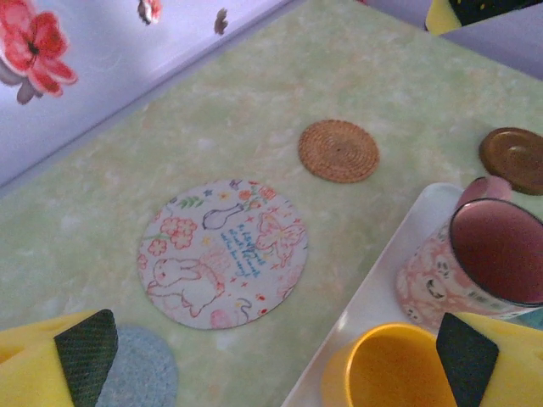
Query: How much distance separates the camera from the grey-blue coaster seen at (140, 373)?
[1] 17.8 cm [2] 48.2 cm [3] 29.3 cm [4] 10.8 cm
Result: [3]
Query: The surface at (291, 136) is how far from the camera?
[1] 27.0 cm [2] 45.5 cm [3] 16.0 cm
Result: [2]
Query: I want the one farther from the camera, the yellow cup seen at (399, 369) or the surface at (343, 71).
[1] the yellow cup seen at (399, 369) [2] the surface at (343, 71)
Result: [2]
